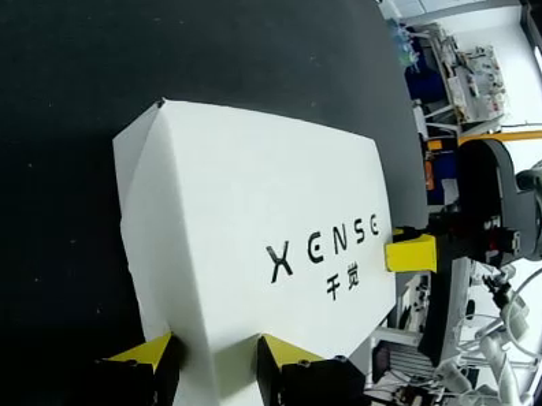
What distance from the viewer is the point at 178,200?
3.33 inches

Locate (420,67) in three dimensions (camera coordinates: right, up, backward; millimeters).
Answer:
(2341, 2060, -3622)

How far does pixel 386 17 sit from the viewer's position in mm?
2978

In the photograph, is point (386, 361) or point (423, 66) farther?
point (423, 66)

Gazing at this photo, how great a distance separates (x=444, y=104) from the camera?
355.4 centimetres

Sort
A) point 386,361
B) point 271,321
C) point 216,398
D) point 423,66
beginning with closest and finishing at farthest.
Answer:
point 216,398, point 271,321, point 386,361, point 423,66

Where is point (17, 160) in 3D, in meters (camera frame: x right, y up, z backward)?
(-0.097, 0.020, -0.080)

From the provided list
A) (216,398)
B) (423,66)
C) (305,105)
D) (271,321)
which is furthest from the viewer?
(423,66)

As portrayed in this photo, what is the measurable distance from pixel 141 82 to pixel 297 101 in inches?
5.04

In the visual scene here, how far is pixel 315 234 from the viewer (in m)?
0.133

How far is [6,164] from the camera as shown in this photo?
7.6 centimetres

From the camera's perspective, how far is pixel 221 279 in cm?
9.1

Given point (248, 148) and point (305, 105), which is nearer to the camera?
point (248, 148)

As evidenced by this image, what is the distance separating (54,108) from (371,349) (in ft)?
5.830

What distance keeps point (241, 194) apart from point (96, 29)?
0.369 feet

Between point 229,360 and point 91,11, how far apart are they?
0.174m

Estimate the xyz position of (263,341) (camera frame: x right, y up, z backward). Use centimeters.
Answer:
(-0.1, -5.0, -9.6)

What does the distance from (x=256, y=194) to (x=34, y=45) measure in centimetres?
12.2

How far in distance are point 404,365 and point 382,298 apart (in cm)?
185.0

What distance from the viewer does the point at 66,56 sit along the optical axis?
9.5 cm

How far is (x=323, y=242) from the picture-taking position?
0.138 m

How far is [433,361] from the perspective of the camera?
1064 millimetres

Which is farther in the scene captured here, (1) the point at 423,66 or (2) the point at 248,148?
(1) the point at 423,66
